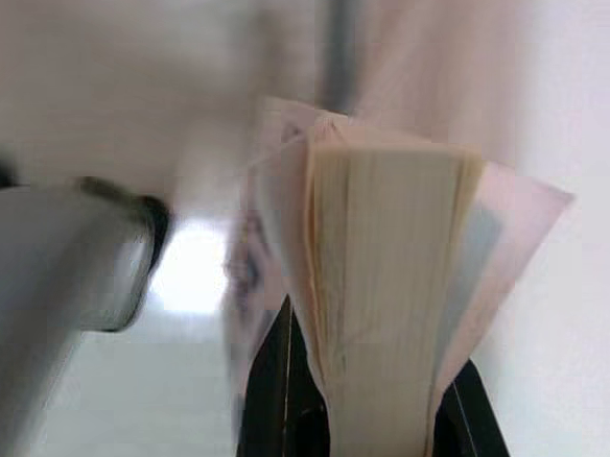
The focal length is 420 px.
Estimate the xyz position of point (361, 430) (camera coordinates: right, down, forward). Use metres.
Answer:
(0.009, 0.030, 0.064)

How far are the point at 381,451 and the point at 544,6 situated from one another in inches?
7.44

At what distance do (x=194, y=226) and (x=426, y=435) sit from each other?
547 mm

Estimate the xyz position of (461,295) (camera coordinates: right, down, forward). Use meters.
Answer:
(0.024, 0.010, 0.065)

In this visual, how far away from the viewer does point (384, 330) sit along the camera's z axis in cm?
6.2

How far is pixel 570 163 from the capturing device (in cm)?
17.1

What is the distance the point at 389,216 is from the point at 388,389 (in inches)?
1.03

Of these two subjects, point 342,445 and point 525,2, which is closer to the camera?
point 342,445

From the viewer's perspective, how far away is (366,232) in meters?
0.060

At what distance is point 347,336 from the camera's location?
0.062 meters

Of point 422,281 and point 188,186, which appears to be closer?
point 422,281

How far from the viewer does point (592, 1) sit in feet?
0.568

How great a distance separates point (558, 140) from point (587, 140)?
0.014 metres

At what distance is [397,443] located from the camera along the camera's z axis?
6.4 cm

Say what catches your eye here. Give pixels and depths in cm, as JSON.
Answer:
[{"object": "paperback book", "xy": [388, 289], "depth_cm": 6.1}]

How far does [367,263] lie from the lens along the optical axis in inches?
2.39

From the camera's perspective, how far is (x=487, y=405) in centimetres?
6.6

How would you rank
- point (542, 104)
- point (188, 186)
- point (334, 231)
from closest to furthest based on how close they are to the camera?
point (334, 231), point (542, 104), point (188, 186)
